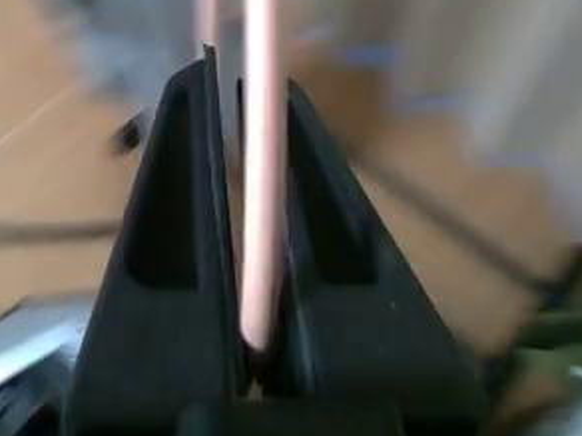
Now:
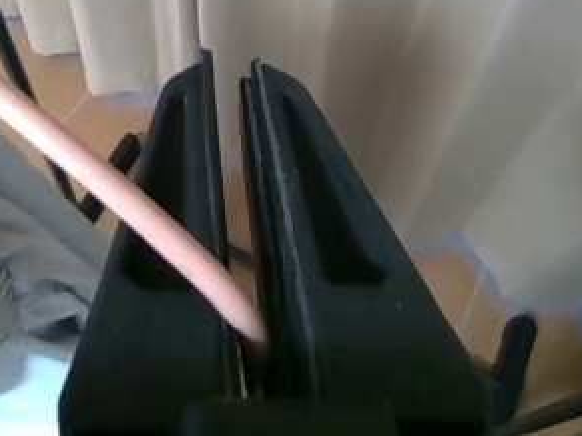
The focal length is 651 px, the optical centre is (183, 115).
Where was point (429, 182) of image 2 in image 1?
[523, 96]
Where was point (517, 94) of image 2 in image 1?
out of view
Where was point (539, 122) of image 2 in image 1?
out of view
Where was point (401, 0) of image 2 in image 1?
out of view
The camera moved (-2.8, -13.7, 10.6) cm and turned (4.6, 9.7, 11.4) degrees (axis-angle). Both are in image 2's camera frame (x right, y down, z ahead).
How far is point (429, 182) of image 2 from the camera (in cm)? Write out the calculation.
Same point in image 1: (523, 96)
Lens distortion: small
Corrected for the turn = (523, 96) rotated by (-4.6, -9.7, -11.4) degrees = (388, 96)
Parallax in y = 96 - 182 = -86 px
Pixels from centre = 96 - 115 = -19 px
Depth = (focal length * move down - pixels from centre * move ahead) / parallax = (651 * (-13.7) - (-19) * 10.6) / (-86) = (-8918.7 - (-201.4)) / (-86) = -8717.3 / (-86) = 101.4 cm
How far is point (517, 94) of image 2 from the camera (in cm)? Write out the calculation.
Same point in image 1: out of view, so can't triangulate
Estimated depth: about 75.1 cm
